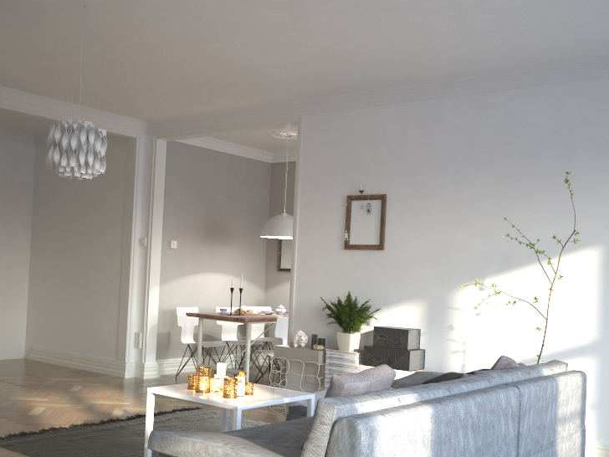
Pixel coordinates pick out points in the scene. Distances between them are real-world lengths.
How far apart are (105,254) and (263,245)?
225 cm

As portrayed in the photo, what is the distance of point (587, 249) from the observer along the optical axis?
5226 mm

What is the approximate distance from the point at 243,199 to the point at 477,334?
447cm

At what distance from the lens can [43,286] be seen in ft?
29.5

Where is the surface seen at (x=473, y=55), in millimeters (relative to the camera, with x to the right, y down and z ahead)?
(1177, -1199, 5278)

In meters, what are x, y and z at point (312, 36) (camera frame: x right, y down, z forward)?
(0.05, -1.27, 5.00)

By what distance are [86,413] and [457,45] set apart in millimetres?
3974

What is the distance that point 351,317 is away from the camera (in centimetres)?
608

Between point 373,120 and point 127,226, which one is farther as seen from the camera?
point 127,226

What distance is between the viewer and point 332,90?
6.41 m

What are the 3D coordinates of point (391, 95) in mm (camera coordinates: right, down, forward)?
(723, -1097, 6254)

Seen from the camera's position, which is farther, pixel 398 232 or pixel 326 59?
pixel 398 232

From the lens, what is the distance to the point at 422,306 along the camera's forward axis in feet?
19.6

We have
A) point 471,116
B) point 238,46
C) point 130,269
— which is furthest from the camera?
point 130,269

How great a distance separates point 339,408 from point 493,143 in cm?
354

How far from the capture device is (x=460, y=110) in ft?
19.4

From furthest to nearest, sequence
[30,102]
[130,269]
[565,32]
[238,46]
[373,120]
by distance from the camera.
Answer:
[130,269], [30,102], [373,120], [238,46], [565,32]

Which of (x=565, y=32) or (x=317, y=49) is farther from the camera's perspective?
(x=317, y=49)

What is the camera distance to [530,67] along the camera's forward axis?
5490 millimetres

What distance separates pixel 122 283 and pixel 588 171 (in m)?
4.95

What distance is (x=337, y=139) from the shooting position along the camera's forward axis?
661cm

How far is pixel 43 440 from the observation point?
487 cm

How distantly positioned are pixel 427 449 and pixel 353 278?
135 inches
